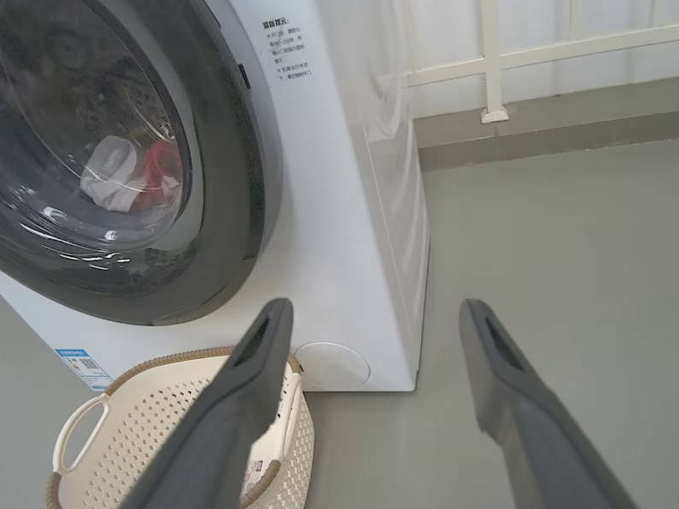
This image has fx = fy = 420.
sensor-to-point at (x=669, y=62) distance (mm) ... 1019
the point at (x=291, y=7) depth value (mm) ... 320
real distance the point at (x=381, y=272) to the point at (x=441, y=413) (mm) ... 237
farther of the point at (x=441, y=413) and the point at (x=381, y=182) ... point at (x=441, y=413)
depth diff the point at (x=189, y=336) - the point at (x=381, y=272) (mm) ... 143
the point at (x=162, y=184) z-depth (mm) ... 546
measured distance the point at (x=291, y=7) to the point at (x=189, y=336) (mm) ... 453
